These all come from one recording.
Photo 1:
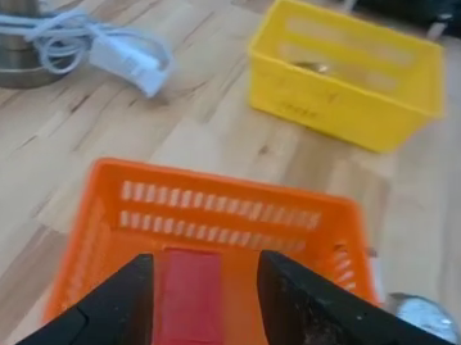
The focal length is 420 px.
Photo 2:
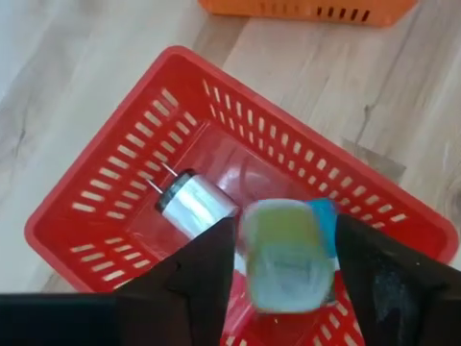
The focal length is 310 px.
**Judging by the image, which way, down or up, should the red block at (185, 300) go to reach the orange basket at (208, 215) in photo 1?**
Up.

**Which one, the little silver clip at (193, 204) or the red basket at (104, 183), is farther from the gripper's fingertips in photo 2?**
The red basket.

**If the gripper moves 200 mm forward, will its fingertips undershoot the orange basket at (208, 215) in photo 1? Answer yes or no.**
No.

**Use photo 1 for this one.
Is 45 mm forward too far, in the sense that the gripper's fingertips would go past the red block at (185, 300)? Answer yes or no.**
No.

